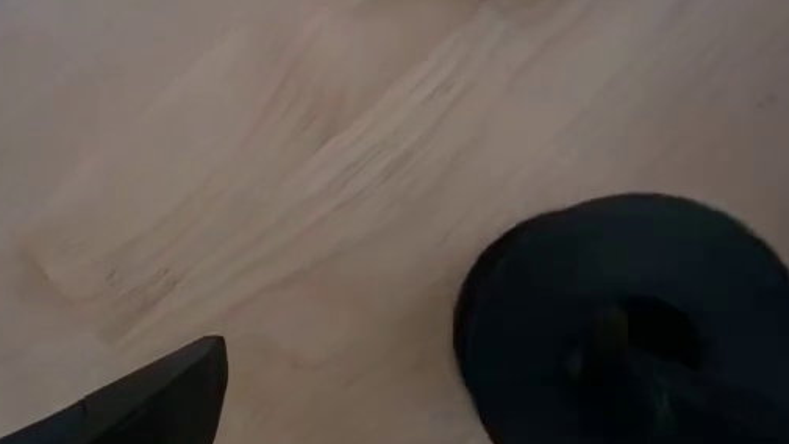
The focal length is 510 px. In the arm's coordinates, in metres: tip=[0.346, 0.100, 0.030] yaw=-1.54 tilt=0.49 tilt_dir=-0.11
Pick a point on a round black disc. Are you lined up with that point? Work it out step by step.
Round black disc: at (650, 257)
Spot straight below the gripper: (383, 355)
Error right in the image: about 0.055 m
Error up in the image: about 0.021 m
Image right, in the arm's axes = (cos(yaw), sin(yaw)) = (cos(-1.54), sin(-1.54)) = (0.031, -1.000)
Image up, in the arm's axes = (-sin(yaw), cos(yaw)) = (1.000, 0.031)
Move = error right * image right + error up * image up = 0.055 * (0.031, -1.000) + 0.021 * (1.000, 0.031) = (0.023, -0.054) m
New position = tip + move = (0.346, 0.100) + (0.023, -0.054) = (0.369, 0.046) m
Length of the move = sqrt(0.023^2 + (-0.054)^2) = 0.059 m
Lined up (within 0.02 m)? 0.059 >= 0.02, so no
